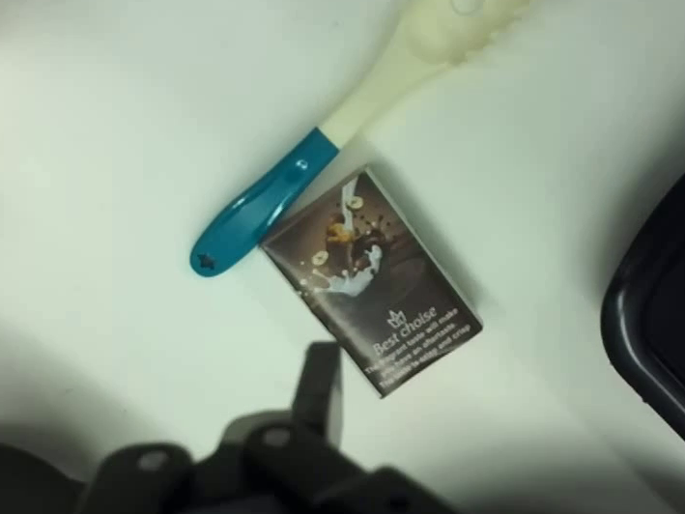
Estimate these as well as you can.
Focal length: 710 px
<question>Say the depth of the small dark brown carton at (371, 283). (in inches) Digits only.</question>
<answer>10.0</answer>
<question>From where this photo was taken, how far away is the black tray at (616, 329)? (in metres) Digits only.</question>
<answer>0.243</answer>
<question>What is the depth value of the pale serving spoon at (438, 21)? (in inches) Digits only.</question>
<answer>9.3</answer>
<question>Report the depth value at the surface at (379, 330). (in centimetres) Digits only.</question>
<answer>25.9</answer>
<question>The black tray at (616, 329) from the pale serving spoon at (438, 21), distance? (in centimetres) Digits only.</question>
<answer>12.2</answer>
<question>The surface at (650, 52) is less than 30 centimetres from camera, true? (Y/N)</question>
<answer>Y</answer>
